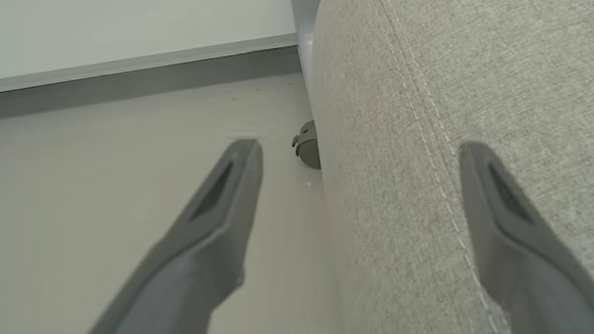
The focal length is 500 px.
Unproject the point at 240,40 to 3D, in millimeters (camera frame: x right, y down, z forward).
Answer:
(-79, -177, 689)

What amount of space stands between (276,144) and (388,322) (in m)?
0.476

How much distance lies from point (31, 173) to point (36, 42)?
171 mm

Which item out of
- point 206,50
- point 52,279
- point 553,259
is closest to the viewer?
point 553,259

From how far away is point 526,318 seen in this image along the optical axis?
0.074 m

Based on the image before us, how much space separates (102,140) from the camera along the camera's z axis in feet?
2.293

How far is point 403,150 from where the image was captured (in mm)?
193

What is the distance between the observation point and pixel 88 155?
0.683 m

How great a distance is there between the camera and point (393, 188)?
192 millimetres

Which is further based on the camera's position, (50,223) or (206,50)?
(206,50)

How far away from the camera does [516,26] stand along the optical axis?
0.615 feet

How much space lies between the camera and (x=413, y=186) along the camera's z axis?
0.594 feet

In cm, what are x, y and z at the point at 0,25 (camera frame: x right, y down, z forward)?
(-37.6, -18.0, 63.8)

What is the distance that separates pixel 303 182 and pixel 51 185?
32.4cm

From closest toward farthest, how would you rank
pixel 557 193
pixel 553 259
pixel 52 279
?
pixel 553 259
pixel 557 193
pixel 52 279

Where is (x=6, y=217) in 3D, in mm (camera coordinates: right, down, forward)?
(-348, 59, 630)

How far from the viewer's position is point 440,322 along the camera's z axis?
153 mm

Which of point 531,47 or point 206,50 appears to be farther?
point 206,50

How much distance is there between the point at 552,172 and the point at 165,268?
0.391ft

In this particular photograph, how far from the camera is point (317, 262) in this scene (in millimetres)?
524

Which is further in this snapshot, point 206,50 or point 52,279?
point 206,50

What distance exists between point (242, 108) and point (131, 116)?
16.1 centimetres

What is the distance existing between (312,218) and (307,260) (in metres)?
0.052
